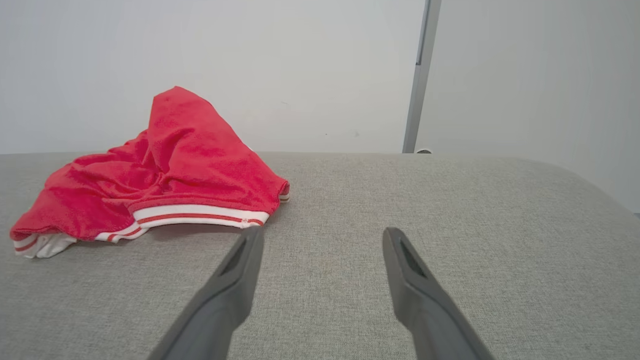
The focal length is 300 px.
### checking depth order, the spot at pixel (115, 42) or the spot at pixel (615, 268) nearer the camera?
Between the spot at pixel (115, 42) and the spot at pixel (615, 268), the one more in the foreground is the spot at pixel (615, 268).

### How far away from the viewer does the spot at pixel (81, 273) sit?
From where the picture was taken, the spot at pixel (81, 273) is about 0.234 metres away.

### Which is nearer to us in this shot, the spot at pixel (48, 278) or the spot at pixel (415, 180)?
Weighing the spot at pixel (48, 278) against the spot at pixel (415, 180) for camera distance, the nearer is the spot at pixel (48, 278).

